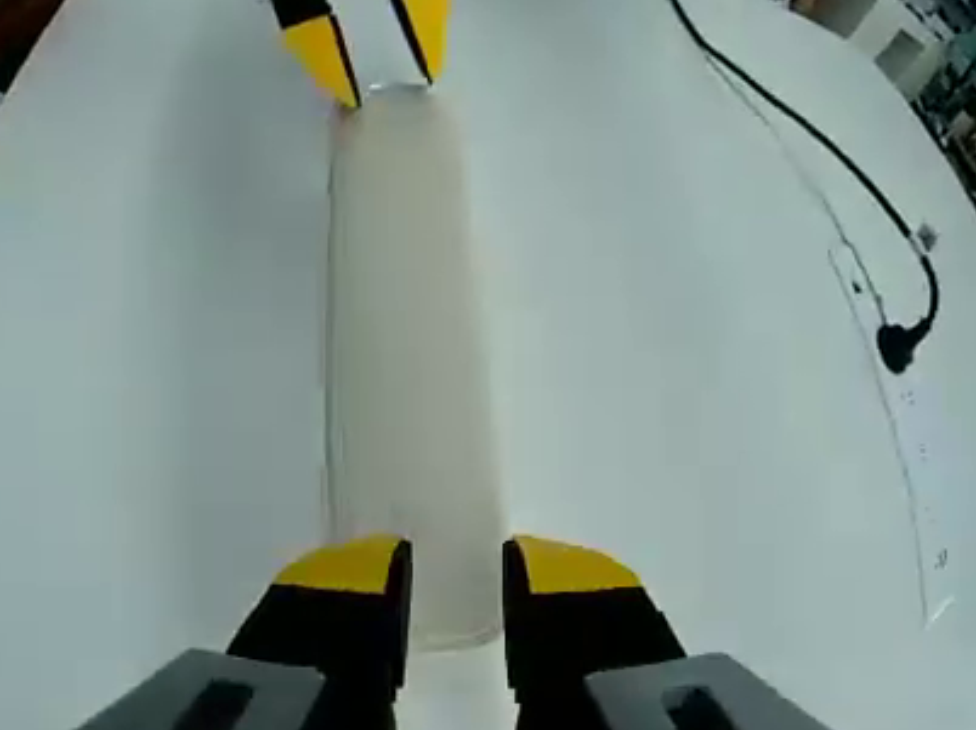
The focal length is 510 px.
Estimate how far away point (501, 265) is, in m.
0.234
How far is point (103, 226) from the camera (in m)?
0.200
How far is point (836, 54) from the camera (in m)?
0.549
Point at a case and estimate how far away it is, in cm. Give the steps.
Location: (406, 360)
Edges: (328, 375), (485, 364)
Size in the image = √((485 − 328)² + (375 − 364)²) = 157 px
Actual size ≈ 5.3 cm
Depth = focal length × actual size ÷ size in the image = 510 × 5.3 ÷ 157 = 17.2 cm
